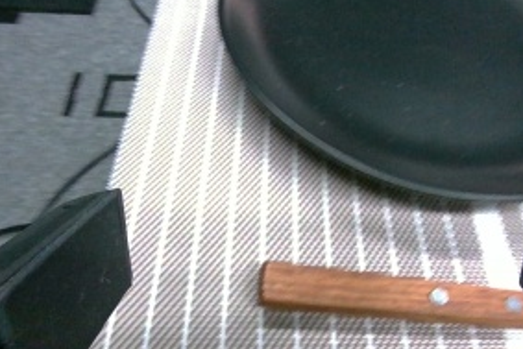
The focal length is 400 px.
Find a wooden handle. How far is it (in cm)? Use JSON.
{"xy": [396, 296], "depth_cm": 13.7}
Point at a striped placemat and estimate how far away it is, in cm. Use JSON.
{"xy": [211, 248], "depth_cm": 15.2}
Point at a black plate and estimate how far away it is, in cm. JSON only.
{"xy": [440, 72], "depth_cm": 20.5}
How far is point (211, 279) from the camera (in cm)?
14.6
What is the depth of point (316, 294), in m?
0.134
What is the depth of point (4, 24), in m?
1.089
